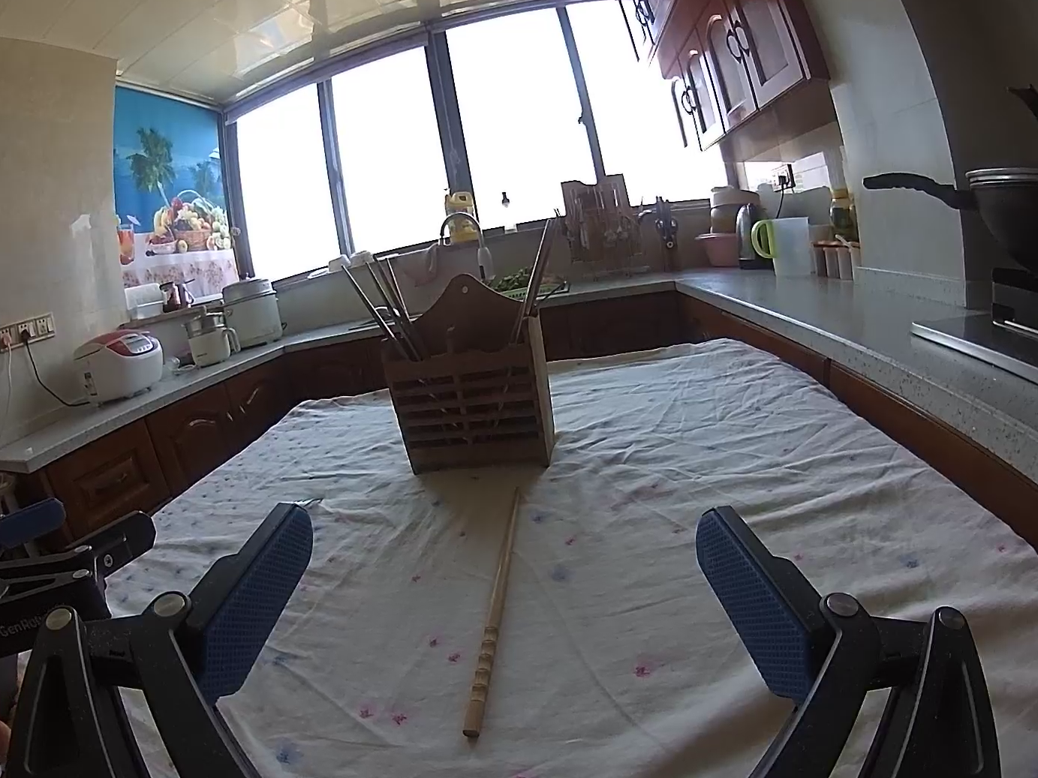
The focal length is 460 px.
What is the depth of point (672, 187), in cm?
194.0
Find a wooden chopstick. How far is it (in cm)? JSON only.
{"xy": [473, 722], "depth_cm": 16.3}
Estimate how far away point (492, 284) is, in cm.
166.6
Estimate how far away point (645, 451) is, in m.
0.408
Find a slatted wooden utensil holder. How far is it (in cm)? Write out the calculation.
Position in the image: (473, 404)
Endpoints: (453, 278), (477, 465)
Apparent span = √((477 − 453)² + (465 − 278)²) = 189 px
Physical span ≈ 19.0 cm
Depth = focal length × physical span ÷ apparent span = 460 × 19.0 ÷ 189 = 46.2 cm
